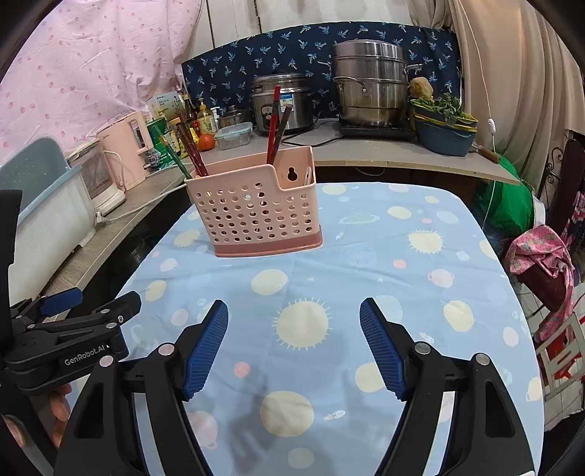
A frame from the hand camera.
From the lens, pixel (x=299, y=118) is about 0.80 metres away.
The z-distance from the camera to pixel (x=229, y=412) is 0.18 metres.
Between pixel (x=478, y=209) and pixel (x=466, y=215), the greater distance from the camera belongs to pixel (x=478, y=209).
